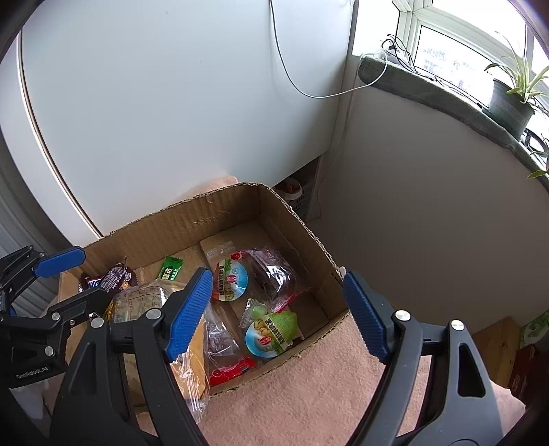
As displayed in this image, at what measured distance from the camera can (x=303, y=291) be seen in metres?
0.187

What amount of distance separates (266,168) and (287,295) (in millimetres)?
329

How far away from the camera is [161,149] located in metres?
0.237

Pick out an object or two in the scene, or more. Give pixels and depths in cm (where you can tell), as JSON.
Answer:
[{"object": "red-rimmed packet", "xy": [230, 279], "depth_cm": 18.5}, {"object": "potted plant", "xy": [511, 103]}, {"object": "white wall", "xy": [171, 103], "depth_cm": 21.0}, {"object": "green sweet", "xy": [271, 329], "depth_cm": 15.6}, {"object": "pinkish blanket", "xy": [326, 387], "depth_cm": 14.3}]

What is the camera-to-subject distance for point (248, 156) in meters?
0.382

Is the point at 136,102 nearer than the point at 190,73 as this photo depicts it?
Yes

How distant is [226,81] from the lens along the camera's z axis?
248mm

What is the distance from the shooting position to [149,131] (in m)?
0.209

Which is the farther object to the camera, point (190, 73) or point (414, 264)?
point (414, 264)

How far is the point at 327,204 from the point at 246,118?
0.525 m

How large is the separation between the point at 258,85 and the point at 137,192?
9.65 inches

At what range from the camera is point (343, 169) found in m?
0.634

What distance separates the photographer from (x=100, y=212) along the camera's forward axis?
0.203m

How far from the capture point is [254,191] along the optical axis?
0.755ft

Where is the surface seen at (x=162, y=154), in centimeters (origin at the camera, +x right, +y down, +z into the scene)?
(-15.0, -8.2, 24.4)

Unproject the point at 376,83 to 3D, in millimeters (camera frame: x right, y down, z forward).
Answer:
(249, -330, 402)

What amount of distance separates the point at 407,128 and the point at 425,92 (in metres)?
0.109

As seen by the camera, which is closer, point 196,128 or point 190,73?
point 190,73
